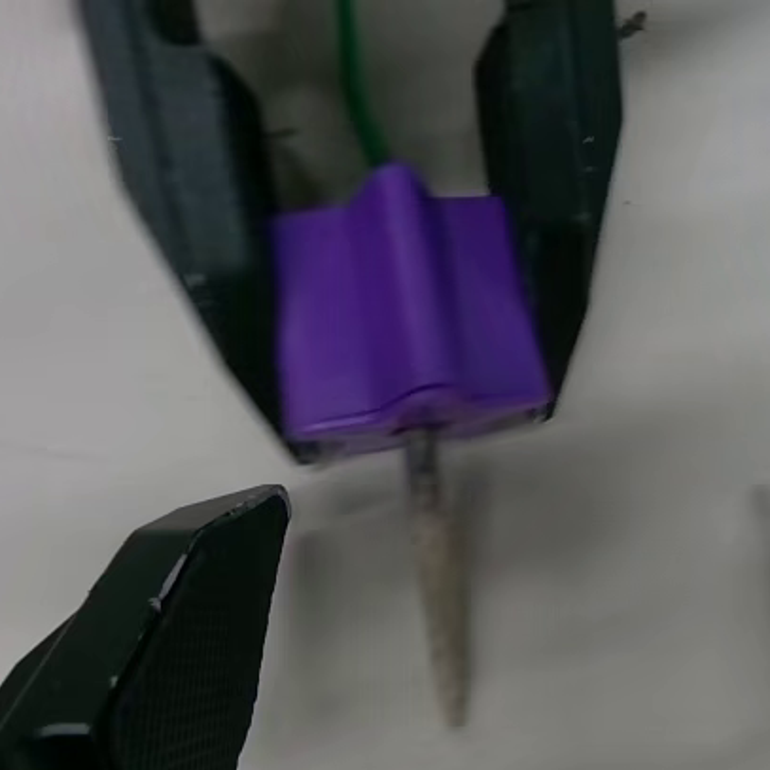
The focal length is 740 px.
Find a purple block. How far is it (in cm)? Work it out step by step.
Position in the image: (405, 330)
Endpoints: (380, 168), (420, 427)
Span in the image = √((420 − 380)² + (427 − 168)²) = 262 px
Real span ≈ 3.0 cm
Distance from the camera = focal length × real span ÷ span in the image = 740 × 3.0 ÷ 262 = 8.5 cm
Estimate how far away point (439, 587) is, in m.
0.103
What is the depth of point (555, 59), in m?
0.084
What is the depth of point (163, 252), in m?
0.080
